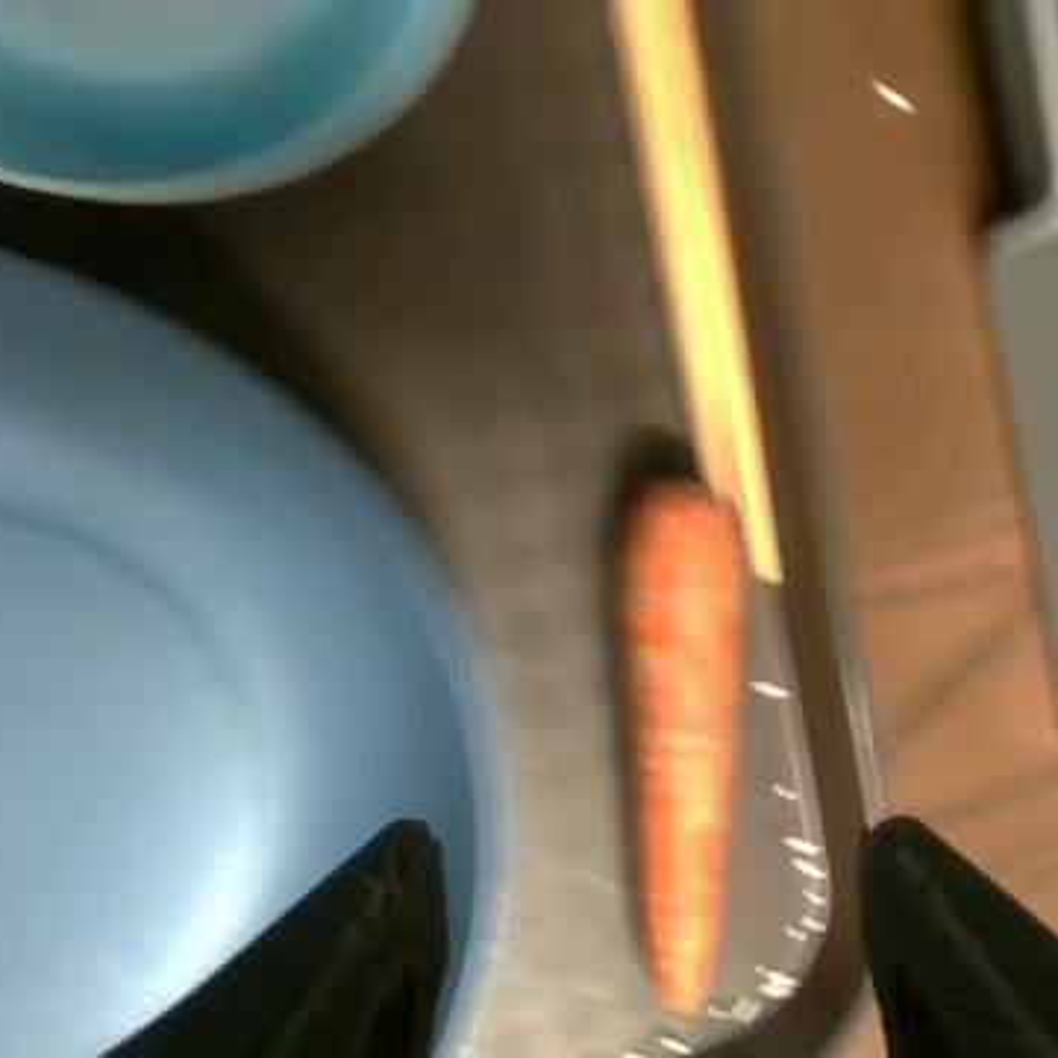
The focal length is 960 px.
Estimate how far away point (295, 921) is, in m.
0.071
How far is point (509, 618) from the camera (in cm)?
22.0
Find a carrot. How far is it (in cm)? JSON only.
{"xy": [680, 606], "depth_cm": 20.7}
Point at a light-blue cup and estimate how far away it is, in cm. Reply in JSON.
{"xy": [119, 101], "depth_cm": 17.5}
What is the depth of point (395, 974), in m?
0.080
